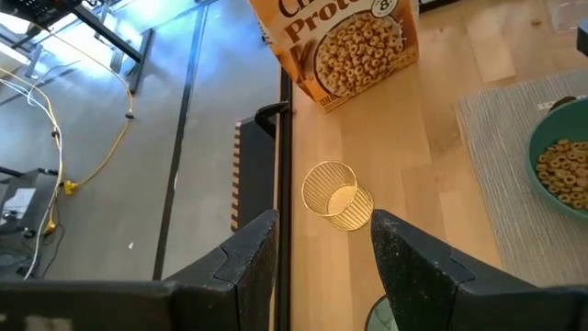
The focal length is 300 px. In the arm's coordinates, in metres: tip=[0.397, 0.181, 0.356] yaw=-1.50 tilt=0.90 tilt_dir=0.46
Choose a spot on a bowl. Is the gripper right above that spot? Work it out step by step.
Bowl: at (564, 123)
Going straight down, the gripper lands at: (422, 290)
Offset right in the image ≈ 0.203 m
Offset up in the image ≈ 0.182 m
Image right, in the arm's axes = (cos(yaw), sin(yaw)) = (cos(-1.50), sin(-1.50)) = (0.071, -0.997)
Image up, in the arm's axes = (-sin(yaw), cos(yaw)) = (0.997, 0.071)
Move = offset right · image right + offset up · image up = 0.203 · (0.071, -0.997) + 0.182 · (0.997, 0.071) = (0.196, -0.189) m
Goal = tip + move = (0.397, 0.181) + (0.196, -0.189) = (0.593, -0.008) m
Length of the move = √(0.196² + (-0.189)²) = 0.272 m
Lined up (within 0.02 m)? 0.272 ≥ 0.02, so no
